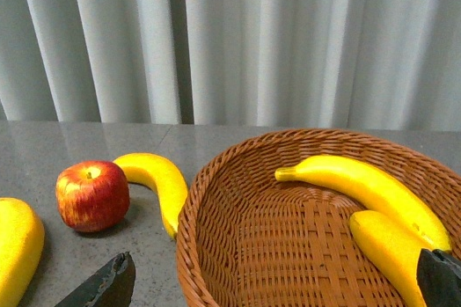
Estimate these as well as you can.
How far left or right should I steer the arm to line up with the basket banana located at 356,179 (m)? Positive means right.
=> 0.117
you're the gripper. is the wicker basket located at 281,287 less than 0.082 m from your fingertips? (yes/no)
=> no
How far is the basket banana located at 356,179 beyond where the jaws currently end, along the gripper axis (m)?
=> 0.247
